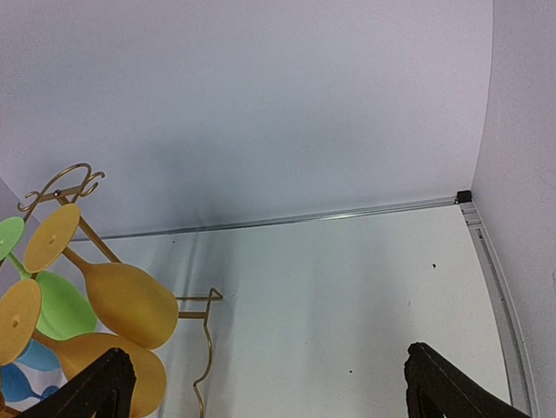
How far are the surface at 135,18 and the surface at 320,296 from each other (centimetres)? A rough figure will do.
53 cm
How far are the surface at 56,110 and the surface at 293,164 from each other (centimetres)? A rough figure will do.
49 cm
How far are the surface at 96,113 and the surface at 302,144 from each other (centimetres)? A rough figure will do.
39 cm
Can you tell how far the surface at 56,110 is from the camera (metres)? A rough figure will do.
0.50 m
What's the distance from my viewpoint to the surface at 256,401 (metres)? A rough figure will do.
0.40 m
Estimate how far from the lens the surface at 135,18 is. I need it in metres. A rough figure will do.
0.38 m
